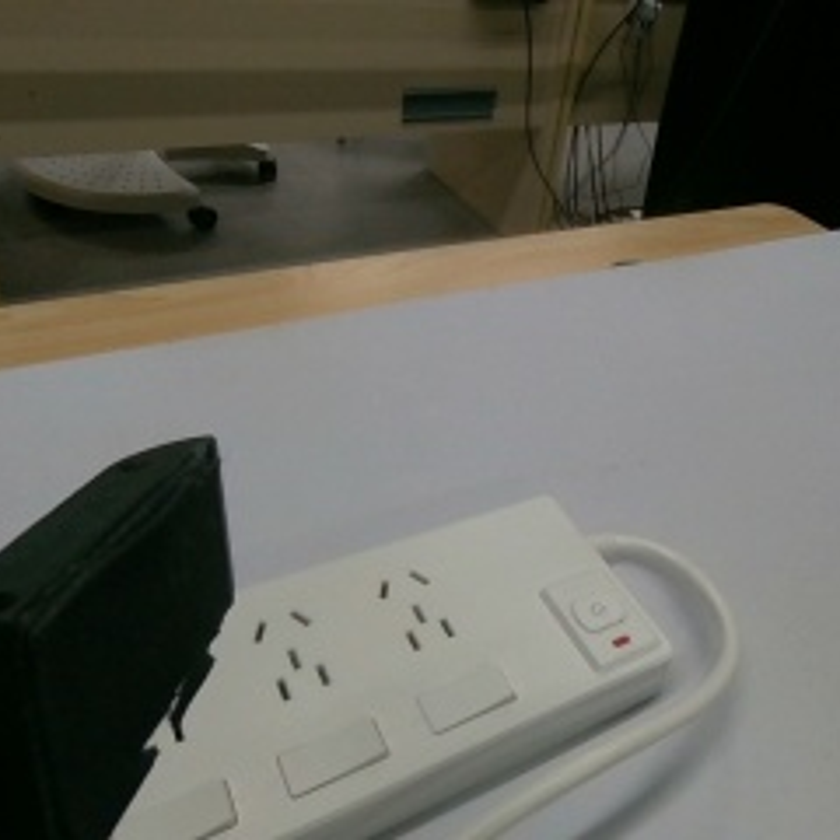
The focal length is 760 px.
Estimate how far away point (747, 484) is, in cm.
37.7
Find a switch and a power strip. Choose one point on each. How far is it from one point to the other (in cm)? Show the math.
Switch: pixel (348, 750), depth ≈ 22.2 cm
Power strip: pixel (425, 659), depth ≈ 25.0 cm
Difference in the image plane ≈ 2.7 cm
Depth difference = 25.0 - 22.2 = 2.8 cm
Total distance = sqrt(difference in the image plane^2 + depth difference^2) = sqrt(2.7^2 + 2.8^2) = 3.9 cm
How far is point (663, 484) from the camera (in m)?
0.370
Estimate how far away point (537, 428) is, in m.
0.392
